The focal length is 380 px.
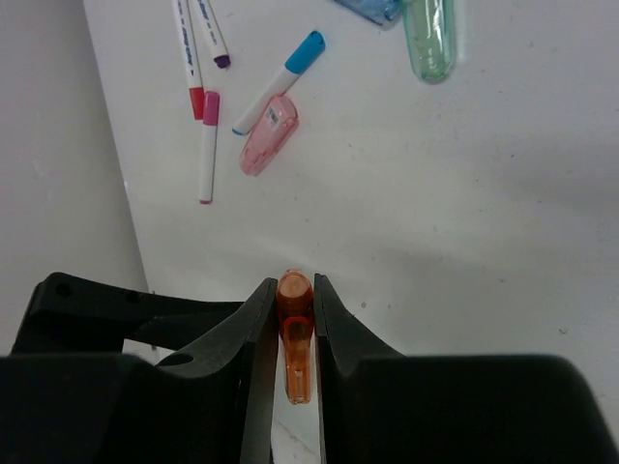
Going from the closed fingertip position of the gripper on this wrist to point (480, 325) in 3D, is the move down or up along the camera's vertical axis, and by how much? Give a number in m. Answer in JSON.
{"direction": "down", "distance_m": 0.031}

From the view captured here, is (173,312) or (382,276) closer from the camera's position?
(173,312)

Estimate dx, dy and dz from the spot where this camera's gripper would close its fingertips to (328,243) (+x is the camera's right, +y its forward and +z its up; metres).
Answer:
(0.018, 0.141, 0.013)

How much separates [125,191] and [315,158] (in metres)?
0.546

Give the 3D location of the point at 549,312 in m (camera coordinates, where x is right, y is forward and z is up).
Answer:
(0.115, 0.182, -0.037)

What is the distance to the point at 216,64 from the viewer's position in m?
0.336

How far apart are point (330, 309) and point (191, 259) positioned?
43.4 centimetres

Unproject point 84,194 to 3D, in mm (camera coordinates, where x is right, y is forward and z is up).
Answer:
(-394, 658, 69)

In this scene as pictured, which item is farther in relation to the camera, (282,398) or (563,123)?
(282,398)

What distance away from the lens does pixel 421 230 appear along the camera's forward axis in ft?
0.736

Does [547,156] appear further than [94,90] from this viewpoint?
No

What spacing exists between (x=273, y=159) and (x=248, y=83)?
0.064 meters

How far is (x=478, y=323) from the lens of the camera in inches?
8.37

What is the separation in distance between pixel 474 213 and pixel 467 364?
18.0 centimetres

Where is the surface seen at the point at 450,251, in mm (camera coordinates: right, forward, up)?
(78, 214, -10)

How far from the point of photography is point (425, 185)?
0.214 metres

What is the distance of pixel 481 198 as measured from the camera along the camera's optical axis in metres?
0.192

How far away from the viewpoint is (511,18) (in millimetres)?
160

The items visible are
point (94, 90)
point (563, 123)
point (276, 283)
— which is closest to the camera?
point (276, 283)

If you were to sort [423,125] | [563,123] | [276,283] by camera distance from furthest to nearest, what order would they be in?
[423,125] > [563,123] > [276,283]

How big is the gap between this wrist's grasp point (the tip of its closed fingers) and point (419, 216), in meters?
0.105

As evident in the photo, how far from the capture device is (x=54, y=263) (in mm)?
642

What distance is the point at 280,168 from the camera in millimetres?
309

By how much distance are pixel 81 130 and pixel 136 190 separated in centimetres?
16.2

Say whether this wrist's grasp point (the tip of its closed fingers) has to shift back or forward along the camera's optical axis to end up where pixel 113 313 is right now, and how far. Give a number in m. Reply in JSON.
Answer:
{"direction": "forward", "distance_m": 0.047}

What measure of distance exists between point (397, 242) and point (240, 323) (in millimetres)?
161

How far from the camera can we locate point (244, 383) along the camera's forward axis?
0.067 metres
